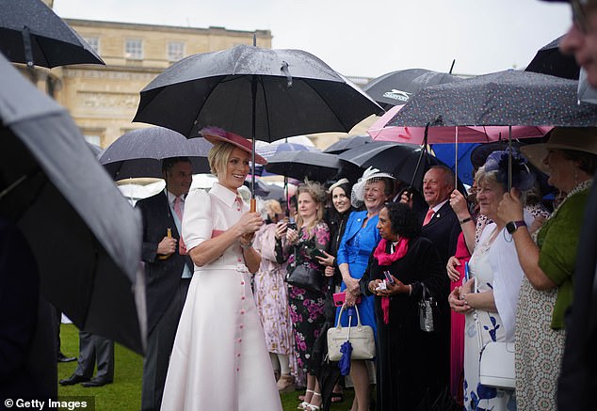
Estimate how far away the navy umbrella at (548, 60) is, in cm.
513.3
